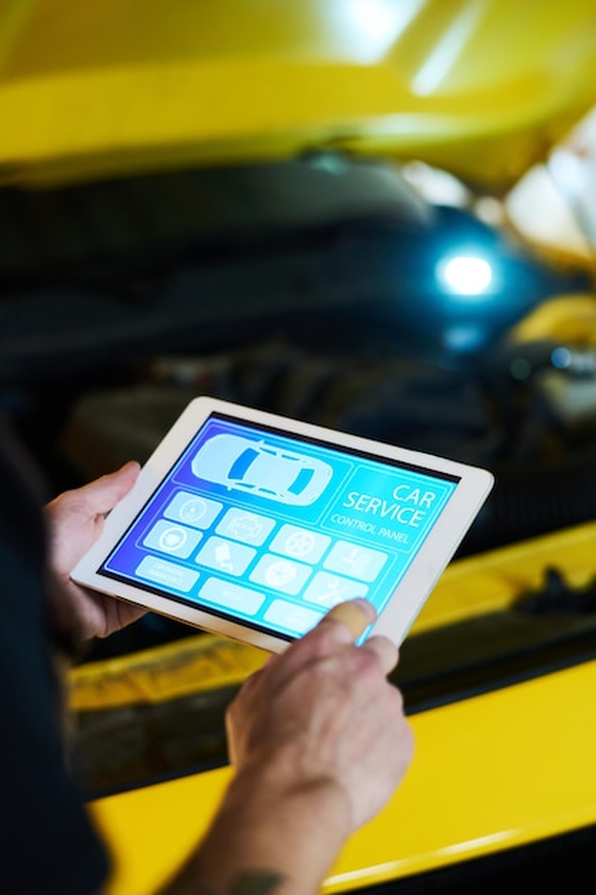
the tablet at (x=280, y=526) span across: 0.153 m
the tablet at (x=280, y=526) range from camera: 1.076 m
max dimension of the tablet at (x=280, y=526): 0.255 m
